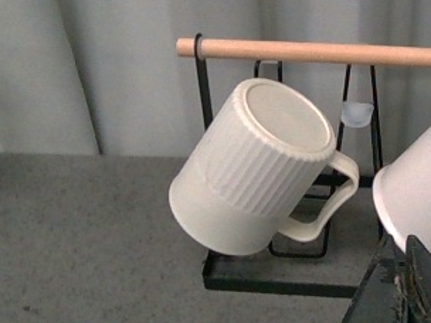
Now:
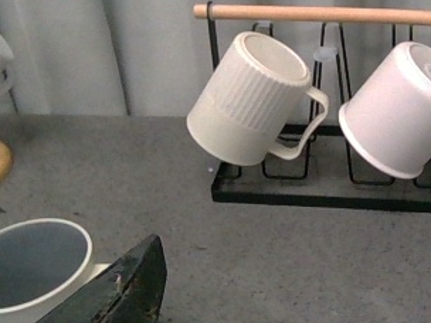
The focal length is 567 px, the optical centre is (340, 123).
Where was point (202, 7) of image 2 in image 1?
[188, 43]
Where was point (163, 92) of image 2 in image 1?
[143, 126]
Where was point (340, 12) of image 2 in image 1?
[375, 51]
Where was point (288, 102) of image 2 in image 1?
[306, 180]
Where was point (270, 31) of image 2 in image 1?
[278, 72]
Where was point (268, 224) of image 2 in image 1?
out of view
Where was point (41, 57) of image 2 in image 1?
out of view
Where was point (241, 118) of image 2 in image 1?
[242, 202]
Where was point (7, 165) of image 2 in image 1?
out of view
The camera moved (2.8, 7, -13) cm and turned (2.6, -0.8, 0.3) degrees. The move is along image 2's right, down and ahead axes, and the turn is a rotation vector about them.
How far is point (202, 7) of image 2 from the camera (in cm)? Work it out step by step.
In image 1: (188, 43)
Lens distortion: small
Corrected for the turn = (188, 43) rotated by (-2.6, 0.8, -0.3) degrees = (197, 70)
Shift in y = 70 - 7 = 63 px
Pixels from centre = 70 - 123 = -53 px
Depth = (focal length * move down - pixels from centre * move ahead) / shift = (567 * 7 - (-53) * (-13)) / 63 = (3969 - 689) / 63 = 3280 / 63 = 52.1 cm
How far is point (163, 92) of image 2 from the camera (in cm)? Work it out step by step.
In image 1: (143, 126)
Lens distortion: small
Corrected for the turn = (143, 126) rotated by (-2.6, 0.8, -0.3) degrees = (152, 153)
Shift in y = 153 - 92 = 61 px
Pixels from centre = 153 - 123 = 30 px
Depth = (focal length * move down - pixels from centre * move ahead) / shift = (567 * 7 - 30 * (-13)) / 61 = (3969 - (-390)) / 61 = 4359 / 61 = 71.5 cm
